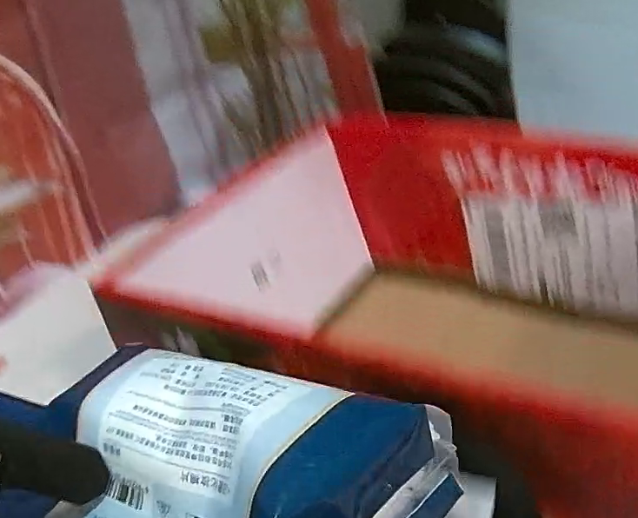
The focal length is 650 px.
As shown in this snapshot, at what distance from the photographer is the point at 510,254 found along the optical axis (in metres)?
0.416

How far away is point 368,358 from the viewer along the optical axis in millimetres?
219

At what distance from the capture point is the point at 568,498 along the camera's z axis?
0.641ft

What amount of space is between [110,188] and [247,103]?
8.50 inches

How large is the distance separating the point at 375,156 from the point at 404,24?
0.642 meters

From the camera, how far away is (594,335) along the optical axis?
1.270ft

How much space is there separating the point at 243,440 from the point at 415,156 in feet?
0.998

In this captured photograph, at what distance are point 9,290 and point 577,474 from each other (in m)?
0.544

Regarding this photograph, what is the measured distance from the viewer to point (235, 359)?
0.265m

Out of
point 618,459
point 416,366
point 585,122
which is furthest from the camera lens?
point 585,122

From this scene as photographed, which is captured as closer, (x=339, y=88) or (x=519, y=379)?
(x=519, y=379)

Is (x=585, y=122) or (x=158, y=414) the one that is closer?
(x=158, y=414)

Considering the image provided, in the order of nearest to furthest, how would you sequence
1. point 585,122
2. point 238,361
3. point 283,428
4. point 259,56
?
point 283,428
point 238,361
point 259,56
point 585,122

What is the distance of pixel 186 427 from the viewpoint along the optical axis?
0.170m

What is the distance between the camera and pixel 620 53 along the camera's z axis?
87.1 centimetres

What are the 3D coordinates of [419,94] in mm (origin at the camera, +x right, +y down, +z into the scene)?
(161, -270, 1023)

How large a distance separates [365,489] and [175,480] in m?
0.055

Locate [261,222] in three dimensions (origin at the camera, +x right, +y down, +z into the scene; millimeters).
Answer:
(-35, -23, 401)

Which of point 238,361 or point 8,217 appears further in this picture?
point 8,217

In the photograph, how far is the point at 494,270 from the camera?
1.408 feet

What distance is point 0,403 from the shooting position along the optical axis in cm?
20.0

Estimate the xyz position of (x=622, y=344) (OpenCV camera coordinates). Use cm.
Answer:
(19.0, 4.6, 37.3)

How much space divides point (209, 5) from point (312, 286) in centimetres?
43.6
